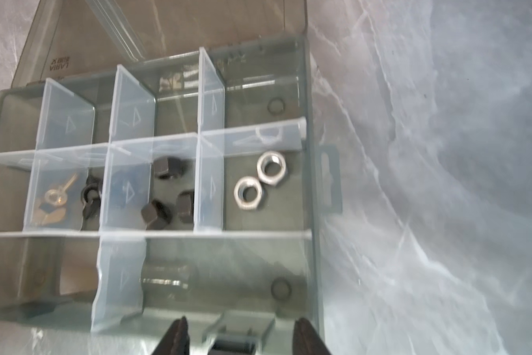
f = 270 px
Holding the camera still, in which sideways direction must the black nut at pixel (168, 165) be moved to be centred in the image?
Right
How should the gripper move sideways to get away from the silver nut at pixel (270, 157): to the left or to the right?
Left
